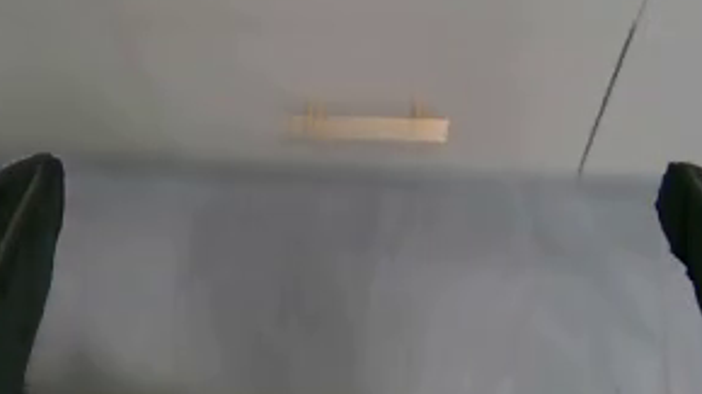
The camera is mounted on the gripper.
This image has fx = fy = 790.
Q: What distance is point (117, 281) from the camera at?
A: Approx. 81.4 cm
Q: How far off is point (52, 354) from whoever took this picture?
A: Approx. 80.4 cm
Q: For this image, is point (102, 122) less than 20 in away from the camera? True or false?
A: False
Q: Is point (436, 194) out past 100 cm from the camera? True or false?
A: False
